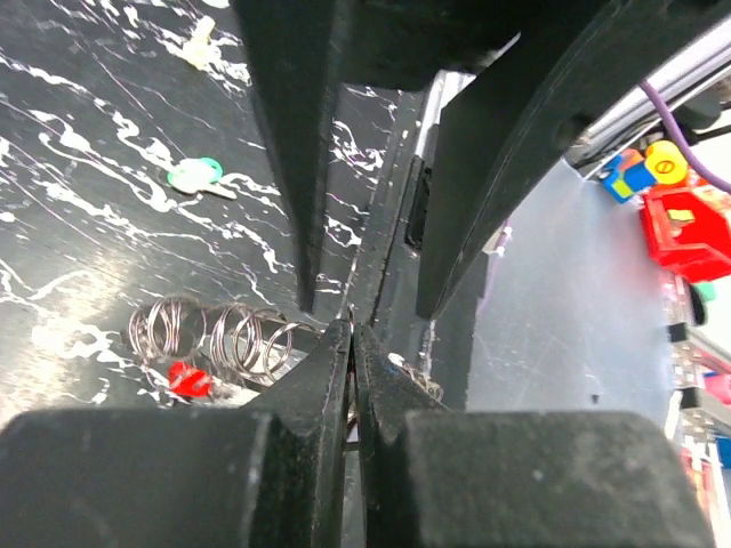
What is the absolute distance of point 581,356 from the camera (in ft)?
1.86

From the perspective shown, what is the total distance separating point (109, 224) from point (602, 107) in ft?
1.12

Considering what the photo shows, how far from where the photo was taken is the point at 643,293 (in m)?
0.71

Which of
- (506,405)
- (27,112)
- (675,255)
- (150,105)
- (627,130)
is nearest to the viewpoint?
(27,112)

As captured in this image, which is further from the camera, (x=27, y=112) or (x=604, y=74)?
(x=27, y=112)

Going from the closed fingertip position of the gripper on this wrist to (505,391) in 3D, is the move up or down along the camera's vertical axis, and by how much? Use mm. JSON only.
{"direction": "down", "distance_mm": 103}

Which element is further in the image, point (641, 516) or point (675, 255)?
point (675, 255)

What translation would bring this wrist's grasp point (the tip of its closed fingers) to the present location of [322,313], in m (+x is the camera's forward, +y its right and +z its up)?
(0.253, -0.029, -0.014)

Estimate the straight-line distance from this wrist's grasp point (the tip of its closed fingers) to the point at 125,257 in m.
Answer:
0.26

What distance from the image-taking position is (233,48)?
0.47 m

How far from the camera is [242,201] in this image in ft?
1.32

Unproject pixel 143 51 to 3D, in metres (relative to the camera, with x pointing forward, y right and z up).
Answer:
(0.408, -0.197, 0.208)

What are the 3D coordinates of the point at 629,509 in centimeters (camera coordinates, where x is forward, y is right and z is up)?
(2.9, 1.8, -1.5)

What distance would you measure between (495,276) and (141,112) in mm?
411

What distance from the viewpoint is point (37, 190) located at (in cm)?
32.0

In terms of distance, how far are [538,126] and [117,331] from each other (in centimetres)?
30.6

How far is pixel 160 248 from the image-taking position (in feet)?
1.15

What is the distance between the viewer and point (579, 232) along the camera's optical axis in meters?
0.68

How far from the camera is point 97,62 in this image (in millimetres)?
382

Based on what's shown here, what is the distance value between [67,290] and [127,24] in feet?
0.87

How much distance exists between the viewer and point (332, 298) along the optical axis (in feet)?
1.35

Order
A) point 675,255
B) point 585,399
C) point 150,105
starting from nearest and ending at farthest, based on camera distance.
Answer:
point 150,105
point 585,399
point 675,255

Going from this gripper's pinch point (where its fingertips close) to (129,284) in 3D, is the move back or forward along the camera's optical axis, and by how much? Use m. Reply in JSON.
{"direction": "forward", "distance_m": 0.179}

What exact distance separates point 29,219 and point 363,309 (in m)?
0.27

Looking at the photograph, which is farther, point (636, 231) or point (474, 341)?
point (636, 231)

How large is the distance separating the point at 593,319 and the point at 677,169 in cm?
29.2

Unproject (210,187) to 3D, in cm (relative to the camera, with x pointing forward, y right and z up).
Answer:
(38.9, -12.7, 7.8)
